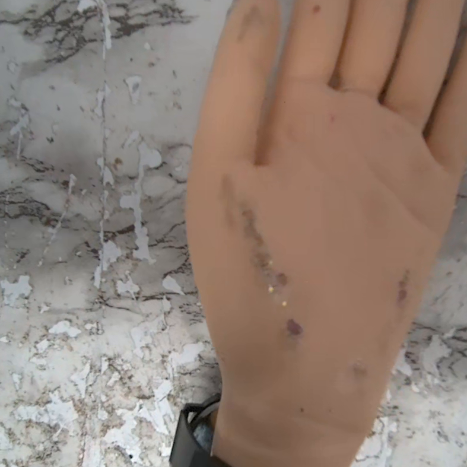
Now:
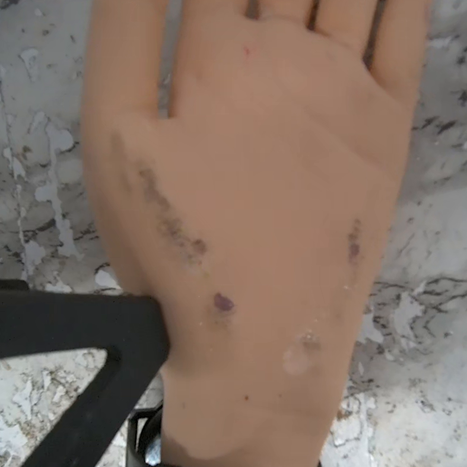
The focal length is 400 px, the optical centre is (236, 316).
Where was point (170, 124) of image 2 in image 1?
[267, 173]
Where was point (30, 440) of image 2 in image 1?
[80, 416]
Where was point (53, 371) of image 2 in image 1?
[112, 358]
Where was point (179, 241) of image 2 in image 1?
[266, 272]
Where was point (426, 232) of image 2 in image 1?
[461, 286]
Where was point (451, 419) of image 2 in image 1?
[462, 451]
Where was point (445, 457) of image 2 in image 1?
out of view
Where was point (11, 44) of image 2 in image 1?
[118, 69]
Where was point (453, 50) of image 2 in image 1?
out of view
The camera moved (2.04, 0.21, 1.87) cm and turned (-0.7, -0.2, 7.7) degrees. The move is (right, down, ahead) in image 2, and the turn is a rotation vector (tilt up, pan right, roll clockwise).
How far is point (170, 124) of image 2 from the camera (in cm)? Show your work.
Same point in image 1: (267, 173)
Lens distortion: small, but non-square pixels can throw off triangulation
Depth ≈ 9.4 cm
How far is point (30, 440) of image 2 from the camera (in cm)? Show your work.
Same point in image 1: (80, 416)
Lens distortion: small, but non-square pixels can throw off triangulation
Depth ≈ 16.2 cm
